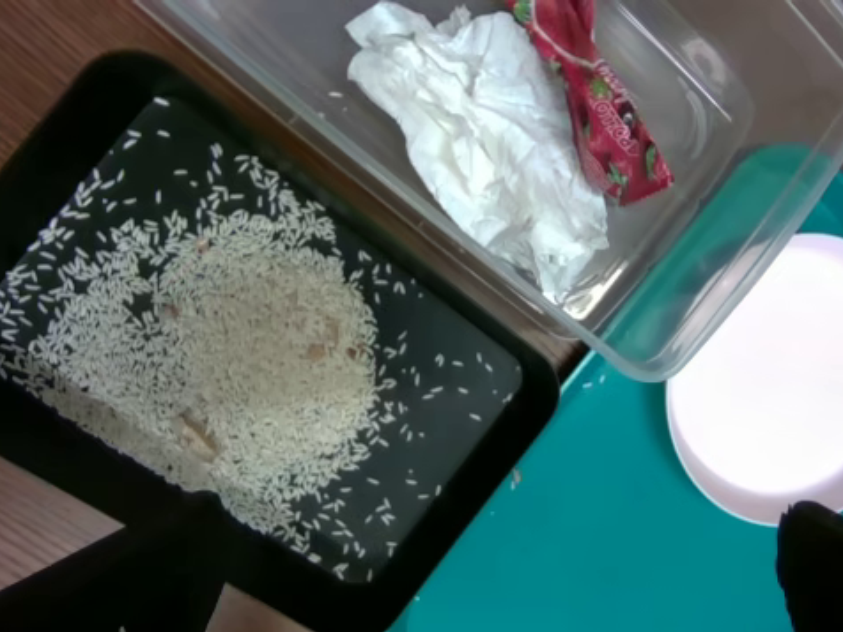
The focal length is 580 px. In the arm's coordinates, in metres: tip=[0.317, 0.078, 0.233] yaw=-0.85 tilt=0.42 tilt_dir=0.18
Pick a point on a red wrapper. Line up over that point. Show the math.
Red wrapper: at (620, 158)
Where the gripper would land: (412, 338)
Error right in the image ≈ 0.101 m
Error up in the image ≈ 0.097 m
Image right, in the arm's axes = (cos(yaw), sin(yaw)) = (cos(-0.85), sin(-0.85)) = (0.660, -0.751)
Image up, in the arm's axes = (-sin(yaw), cos(yaw)) = (0.751, 0.660)
Move = error right × image right + error up × image up = 0.101 × (0.660, -0.751) + 0.097 × (0.751, 0.660) = (0.140, -0.012) m
New position = tip + move = (0.317, 0.078) + (0.140, -0.012) = (0.457, 0.066) m
Length of the move = √(0.140² + (-0.012)²) = 0.141 m
Lined up already (within 0.02 m)? 0.141 ≥ 0.02, so no
